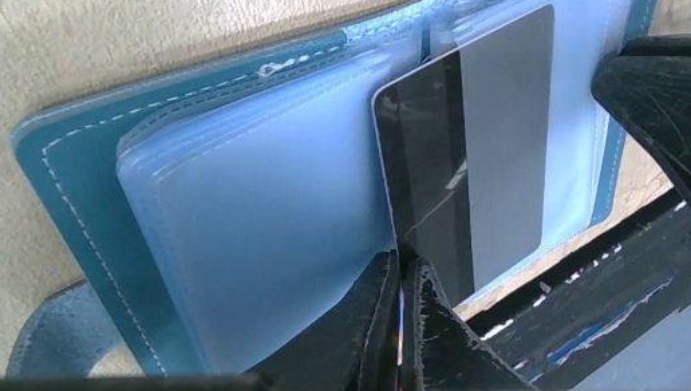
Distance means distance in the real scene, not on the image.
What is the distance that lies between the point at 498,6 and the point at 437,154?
36 millimetres

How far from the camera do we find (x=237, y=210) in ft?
0.37

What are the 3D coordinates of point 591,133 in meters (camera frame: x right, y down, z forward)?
(0.077, -0.019, 0.170)

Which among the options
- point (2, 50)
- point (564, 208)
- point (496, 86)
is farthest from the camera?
point (564, 208)

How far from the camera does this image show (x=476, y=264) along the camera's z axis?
169 mm

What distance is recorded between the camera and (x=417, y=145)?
0.13 m

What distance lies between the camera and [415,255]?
0.15m

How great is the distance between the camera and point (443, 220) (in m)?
0.15

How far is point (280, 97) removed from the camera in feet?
0.35

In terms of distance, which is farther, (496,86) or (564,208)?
(564,208)

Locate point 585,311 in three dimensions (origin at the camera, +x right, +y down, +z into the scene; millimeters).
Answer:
(117, 56, 267)

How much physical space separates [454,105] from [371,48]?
2.5cm

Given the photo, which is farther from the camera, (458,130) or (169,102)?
(458,130)

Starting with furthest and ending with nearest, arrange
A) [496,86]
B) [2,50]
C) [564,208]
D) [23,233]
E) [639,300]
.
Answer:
[639,300] → [564,208] → [496,86] → [23,233] → [2,50]

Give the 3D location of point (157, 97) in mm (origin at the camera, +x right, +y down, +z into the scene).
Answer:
(-31, -17, 102)

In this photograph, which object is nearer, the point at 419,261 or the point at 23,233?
the point at 23,233

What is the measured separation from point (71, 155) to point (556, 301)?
0.21 m

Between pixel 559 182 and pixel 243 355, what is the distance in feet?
0.34

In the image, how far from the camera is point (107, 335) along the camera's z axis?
130 mm

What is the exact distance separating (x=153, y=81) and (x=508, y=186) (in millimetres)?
97

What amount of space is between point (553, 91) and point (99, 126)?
4.25 inches

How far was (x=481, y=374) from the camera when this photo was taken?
7.6 centimetres

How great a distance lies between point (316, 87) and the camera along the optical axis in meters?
0.11
